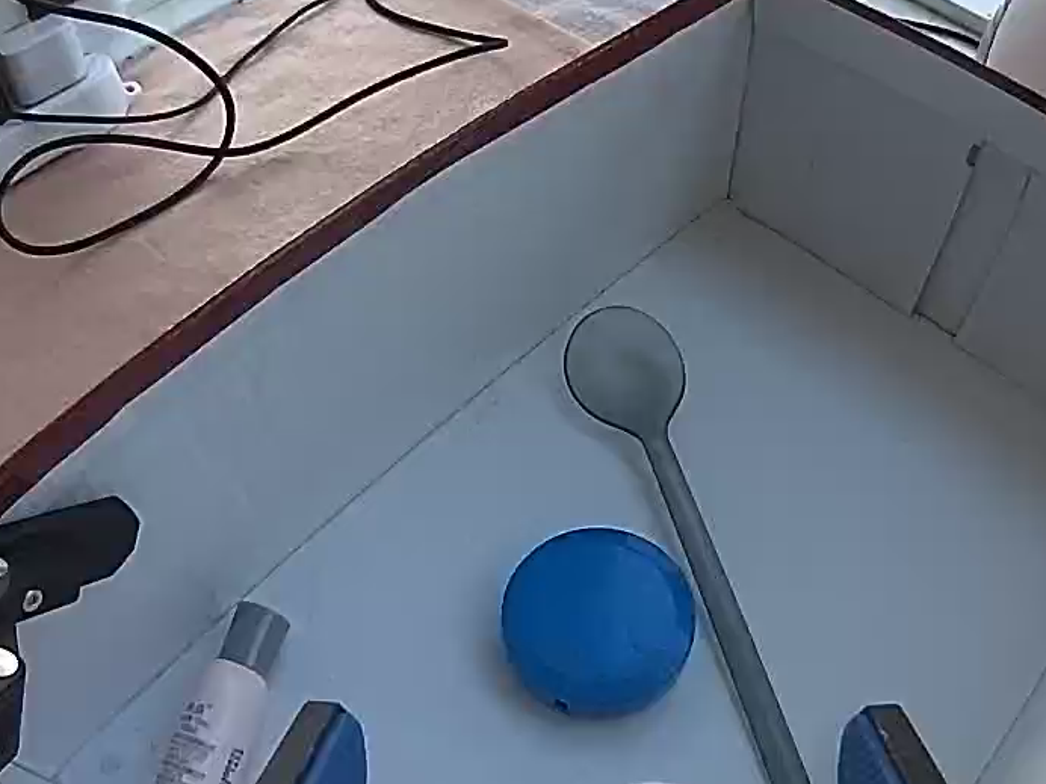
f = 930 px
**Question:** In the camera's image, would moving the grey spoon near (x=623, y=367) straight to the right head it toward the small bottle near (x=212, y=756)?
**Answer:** no

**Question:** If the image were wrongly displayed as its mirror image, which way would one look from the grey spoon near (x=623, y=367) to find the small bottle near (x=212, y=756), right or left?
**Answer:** right

